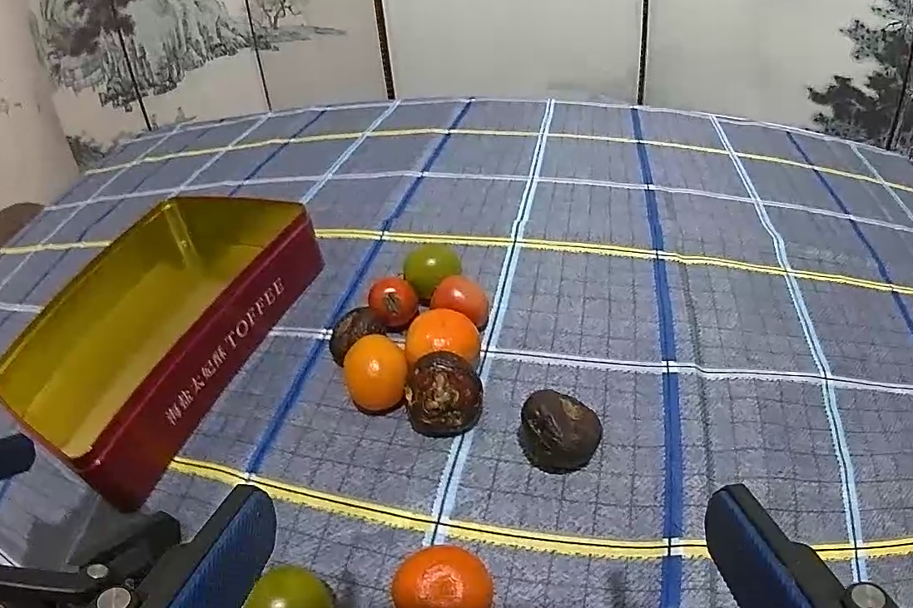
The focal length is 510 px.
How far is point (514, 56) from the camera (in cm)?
85.6
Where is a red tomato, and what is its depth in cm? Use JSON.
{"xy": [458, 291], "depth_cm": 29.2}
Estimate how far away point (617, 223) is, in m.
0.385
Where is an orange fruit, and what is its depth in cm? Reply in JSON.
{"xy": [440, 584], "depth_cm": 17.3}
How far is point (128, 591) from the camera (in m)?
0.062
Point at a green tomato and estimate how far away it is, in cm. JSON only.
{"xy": [292, 606], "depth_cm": 16.4}
